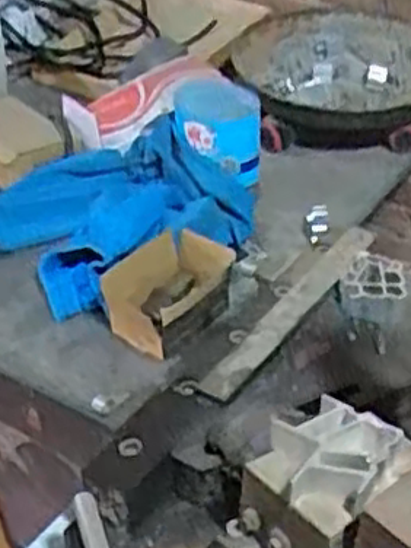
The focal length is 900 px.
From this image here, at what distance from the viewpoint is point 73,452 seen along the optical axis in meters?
1.271

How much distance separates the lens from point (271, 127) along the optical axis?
1.350 meters

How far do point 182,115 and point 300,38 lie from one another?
13.38 inches

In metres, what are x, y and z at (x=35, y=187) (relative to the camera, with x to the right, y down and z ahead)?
(-0.225, -0.113, 1.242)

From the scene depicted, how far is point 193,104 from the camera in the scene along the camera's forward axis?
1267 millimetres

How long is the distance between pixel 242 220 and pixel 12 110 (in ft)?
1.365

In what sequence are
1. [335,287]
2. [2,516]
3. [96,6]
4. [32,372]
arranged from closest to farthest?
[335,287], [32,372], [2,516], [96,6]

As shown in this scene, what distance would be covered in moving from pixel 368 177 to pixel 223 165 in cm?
28.2

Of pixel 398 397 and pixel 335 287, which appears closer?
pixel 398 397

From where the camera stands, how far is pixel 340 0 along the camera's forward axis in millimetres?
1576

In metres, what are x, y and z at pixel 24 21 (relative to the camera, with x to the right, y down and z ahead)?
(-0.311, -0.433, 1.645)

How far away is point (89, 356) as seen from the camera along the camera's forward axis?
3.463 ft

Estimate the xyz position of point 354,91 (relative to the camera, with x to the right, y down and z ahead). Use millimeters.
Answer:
(218, -264, 1331)

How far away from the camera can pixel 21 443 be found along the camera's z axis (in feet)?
4.476

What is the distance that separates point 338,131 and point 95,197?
376 millimetres

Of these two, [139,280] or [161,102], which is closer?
[139,280]

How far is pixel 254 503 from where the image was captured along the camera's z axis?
0.621 meters

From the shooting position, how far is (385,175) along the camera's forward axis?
4.483 ft

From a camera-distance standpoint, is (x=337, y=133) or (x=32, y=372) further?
(x=337, y=133)

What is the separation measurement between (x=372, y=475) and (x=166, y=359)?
46.9 cm

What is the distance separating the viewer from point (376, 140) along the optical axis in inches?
52.63

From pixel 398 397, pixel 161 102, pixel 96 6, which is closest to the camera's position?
pixel 398 397

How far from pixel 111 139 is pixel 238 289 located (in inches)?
13.17
